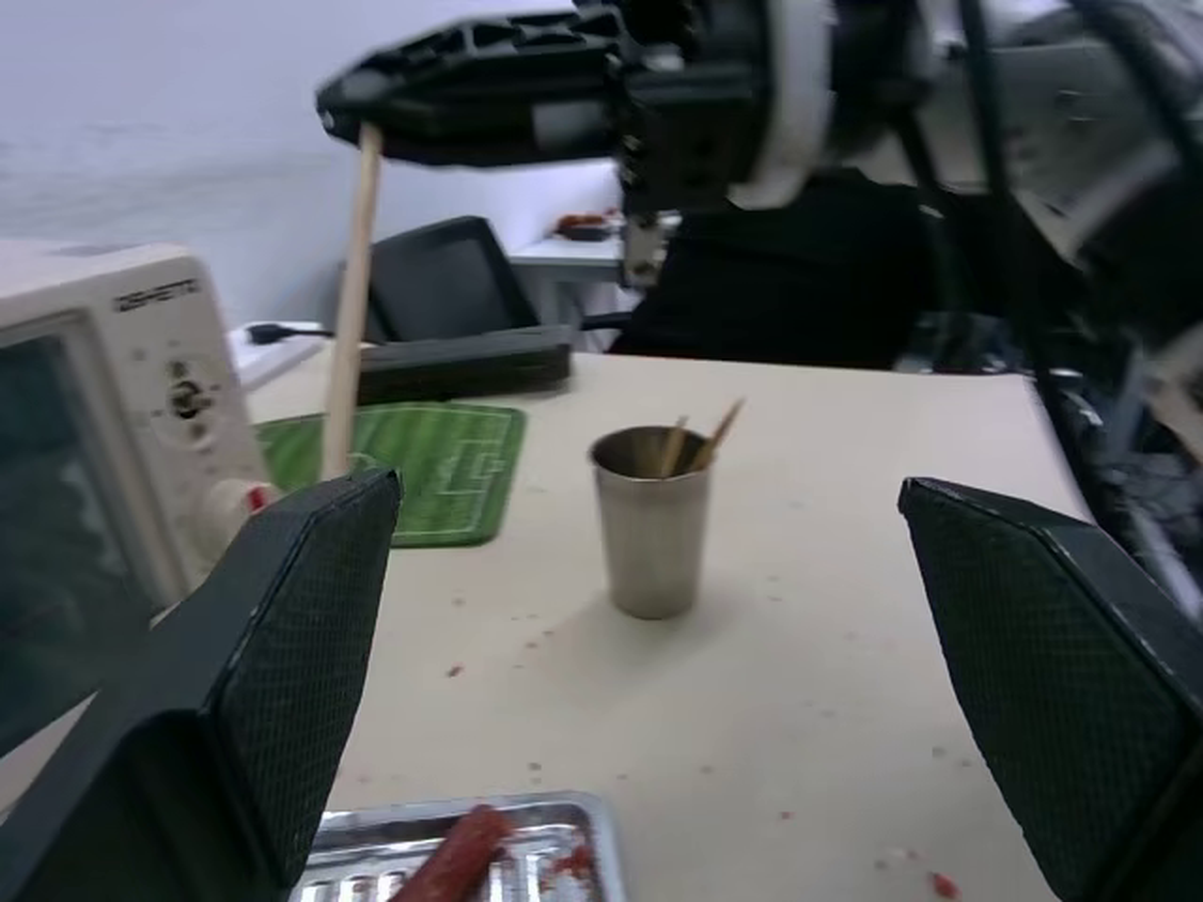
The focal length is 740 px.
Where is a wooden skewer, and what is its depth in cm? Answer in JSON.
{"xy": [352, 303], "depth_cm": 18.6}
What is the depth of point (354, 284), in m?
0.185
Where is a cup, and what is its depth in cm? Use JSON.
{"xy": [653, 519], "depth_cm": 35.4}
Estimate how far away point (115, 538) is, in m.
0.275
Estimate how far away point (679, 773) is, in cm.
28.6
